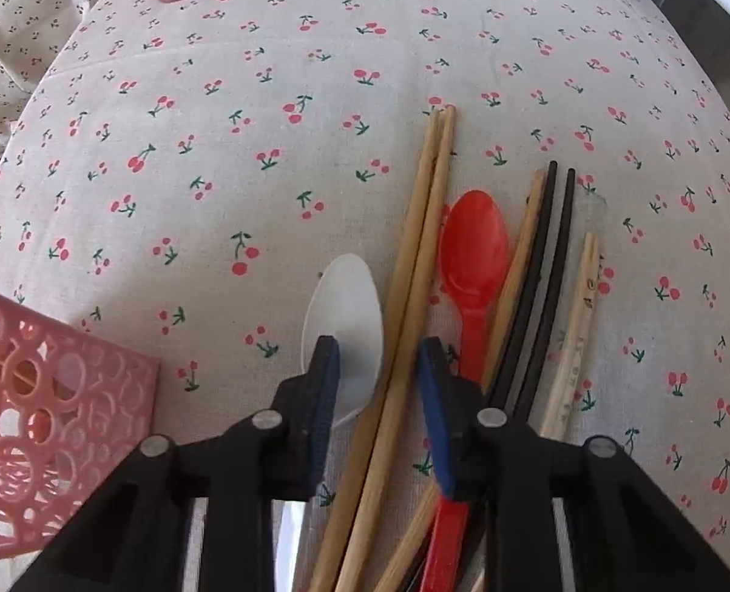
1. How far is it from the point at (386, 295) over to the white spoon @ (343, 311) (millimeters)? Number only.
19
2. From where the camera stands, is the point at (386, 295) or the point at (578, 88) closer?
point at (386, 295)
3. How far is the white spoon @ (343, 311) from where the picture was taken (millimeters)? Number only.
125
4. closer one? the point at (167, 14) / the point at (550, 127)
point at (550, 127)
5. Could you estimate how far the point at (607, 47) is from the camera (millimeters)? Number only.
178
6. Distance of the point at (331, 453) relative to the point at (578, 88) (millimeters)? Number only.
223
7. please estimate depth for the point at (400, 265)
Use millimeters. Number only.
135
